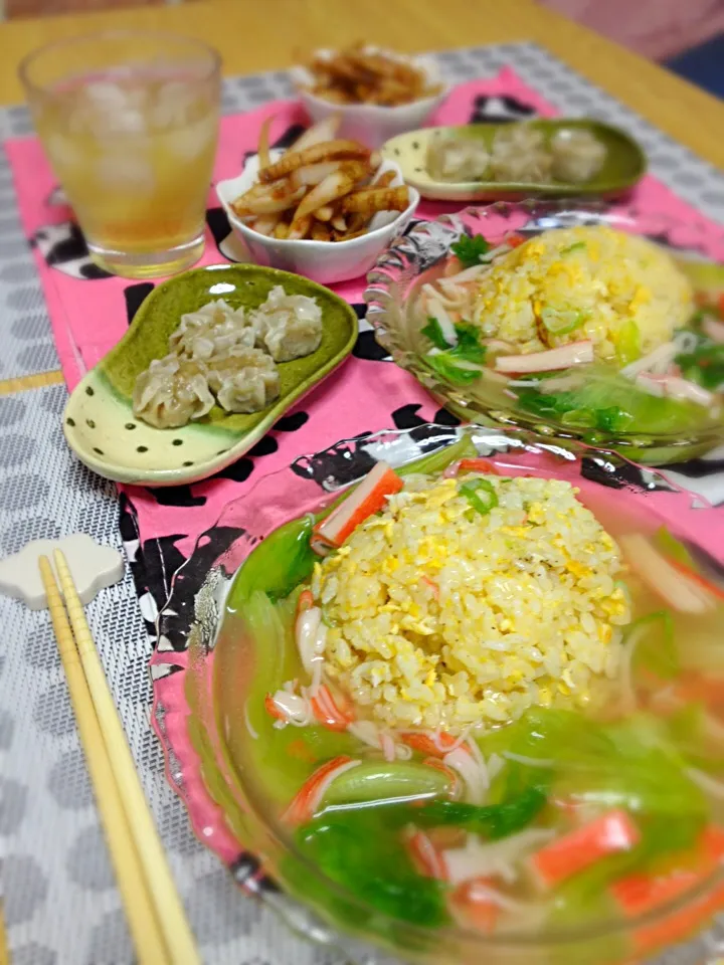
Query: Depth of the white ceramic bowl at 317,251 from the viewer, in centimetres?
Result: 55.2 centimetres.
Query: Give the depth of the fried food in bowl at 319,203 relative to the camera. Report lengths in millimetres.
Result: 553 millimetres.
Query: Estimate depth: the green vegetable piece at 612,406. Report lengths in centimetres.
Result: 49.4 centimetres.
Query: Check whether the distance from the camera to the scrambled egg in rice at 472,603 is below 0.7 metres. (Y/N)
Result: Y.
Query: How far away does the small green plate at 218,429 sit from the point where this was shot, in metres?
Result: 0.488 metres.
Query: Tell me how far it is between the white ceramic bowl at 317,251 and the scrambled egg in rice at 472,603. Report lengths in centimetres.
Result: 21.4 centimetres.
